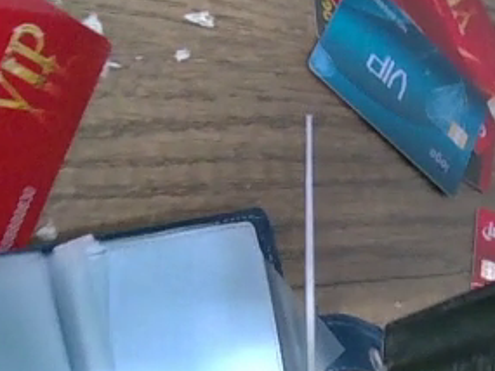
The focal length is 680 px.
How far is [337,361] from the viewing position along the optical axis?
0.751ft

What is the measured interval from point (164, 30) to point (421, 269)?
0.433 ft

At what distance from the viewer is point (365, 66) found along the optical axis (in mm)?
272

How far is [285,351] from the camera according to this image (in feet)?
0.70

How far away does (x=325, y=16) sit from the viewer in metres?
0.27

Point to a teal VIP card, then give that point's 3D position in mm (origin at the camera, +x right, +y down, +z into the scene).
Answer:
(396, 81), at (61, -41, 280)

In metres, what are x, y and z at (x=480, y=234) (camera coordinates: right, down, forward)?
(0.102, 0.021, 0.291)

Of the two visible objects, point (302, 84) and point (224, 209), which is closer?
point (224, 209)

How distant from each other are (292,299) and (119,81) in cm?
8.8

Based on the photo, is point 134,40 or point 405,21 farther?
point 405,21

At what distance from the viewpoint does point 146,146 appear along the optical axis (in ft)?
0.71

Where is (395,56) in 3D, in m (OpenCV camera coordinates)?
(0.060, -0.052, 0.282)

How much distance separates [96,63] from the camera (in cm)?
21.3

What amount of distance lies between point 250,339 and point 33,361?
64 millimetres

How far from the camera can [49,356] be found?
172 mm

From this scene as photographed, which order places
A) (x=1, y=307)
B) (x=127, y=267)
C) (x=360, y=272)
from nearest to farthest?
(x=1, y=307) → (x=127, y=267) → (x=360, y=272)

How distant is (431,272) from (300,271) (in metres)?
0.07

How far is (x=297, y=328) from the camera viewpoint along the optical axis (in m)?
0.23
